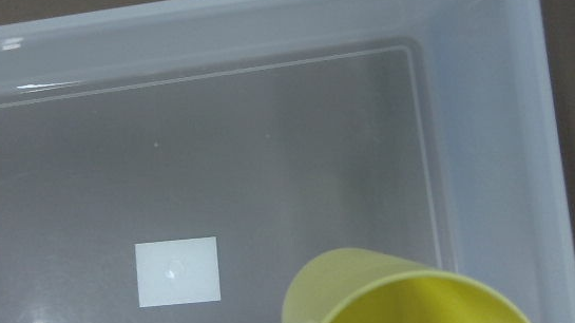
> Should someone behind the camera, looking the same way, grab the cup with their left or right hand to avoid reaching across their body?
right
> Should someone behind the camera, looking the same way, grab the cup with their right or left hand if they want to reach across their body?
left
